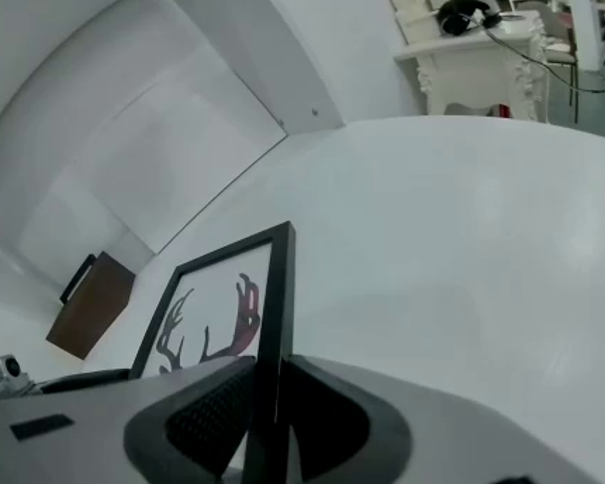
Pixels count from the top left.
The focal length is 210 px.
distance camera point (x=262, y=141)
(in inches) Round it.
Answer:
Around 18 in.
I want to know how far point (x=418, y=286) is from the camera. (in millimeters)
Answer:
Around 105 mm.
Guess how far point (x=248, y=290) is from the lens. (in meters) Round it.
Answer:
Looks like 0.15 m.
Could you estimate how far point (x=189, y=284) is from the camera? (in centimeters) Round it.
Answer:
Looks like 20 cm.
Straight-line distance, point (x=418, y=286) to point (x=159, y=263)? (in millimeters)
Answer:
My estimate is 420 mm.
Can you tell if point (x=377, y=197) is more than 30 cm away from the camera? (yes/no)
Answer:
no
